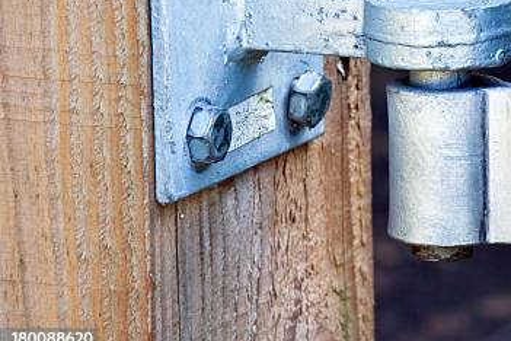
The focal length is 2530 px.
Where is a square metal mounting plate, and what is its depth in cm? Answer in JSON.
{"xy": [210, 12], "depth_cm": 76.3}
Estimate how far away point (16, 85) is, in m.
0.749
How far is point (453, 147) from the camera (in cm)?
74.0
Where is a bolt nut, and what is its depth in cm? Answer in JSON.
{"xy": [208, 134], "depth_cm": 75.5}
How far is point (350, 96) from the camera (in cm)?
86.7
